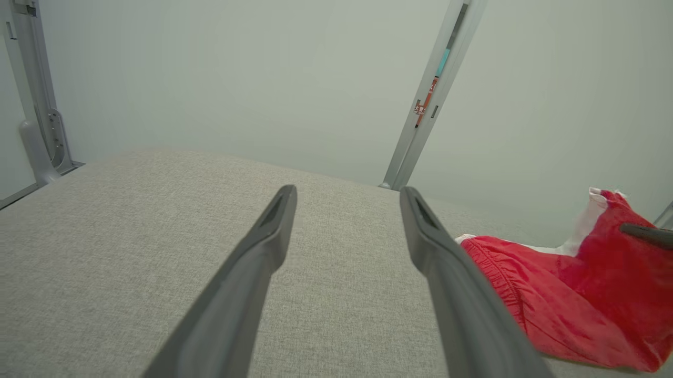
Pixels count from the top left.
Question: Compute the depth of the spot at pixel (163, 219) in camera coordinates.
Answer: 10.7 inches.

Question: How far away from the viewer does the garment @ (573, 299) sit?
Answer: 10.0 inches.

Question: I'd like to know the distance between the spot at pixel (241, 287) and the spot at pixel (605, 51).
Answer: 38.6 inches.

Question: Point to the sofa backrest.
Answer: No sofa backrest in view, so I can't say.

